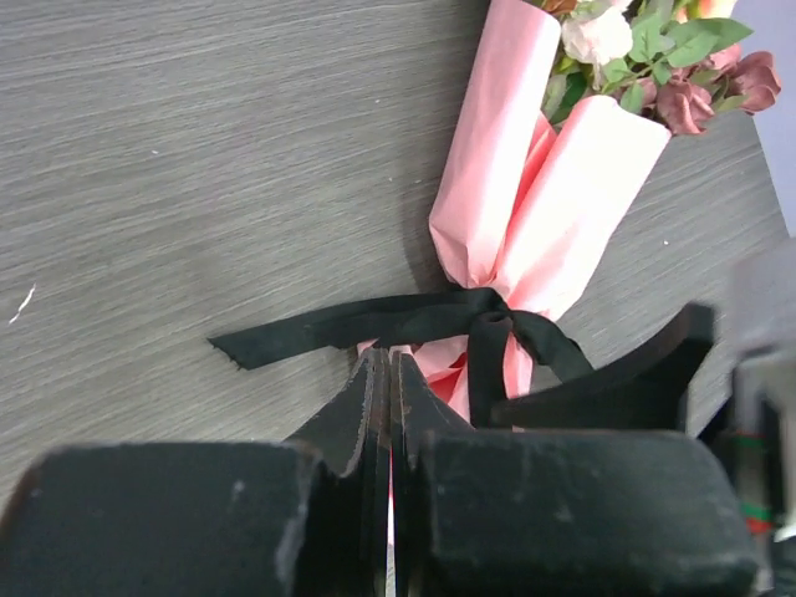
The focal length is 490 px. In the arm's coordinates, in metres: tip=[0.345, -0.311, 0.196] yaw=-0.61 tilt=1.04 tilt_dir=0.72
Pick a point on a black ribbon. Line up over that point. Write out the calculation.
Black ribbon: pixel (476, 314)
Where the gripper would land: (286, 359)
Gap right in the picture ≈ 0.102 m
Gap up in the picture ≈ 0.026 m
Picture right, in the arm's axes = (cos(yaw), sin(yaw)) = (cos(-0.61), sin(-0.61)) = (0.820, -0.573)
Picture up, in the arm's axes = (-sin(yaw), cos(yaw)) = (0.573, 0.820)
Move = gap right × picture right + gap up × picture up = 0.102 × (0.820, -0.573) + 0.026 × (0.573, 0.820) = (0.099, -0.037) m
Goal = tip + move = (0.345, -0.311) + (0.099, -0.037) = (0.444, -0.348) m
Length of the move = √(0.099² + (-0.037)²) = 0.106 m
Already lined up (within 0.02 m)? 0.106 ≥ 0.02, so no
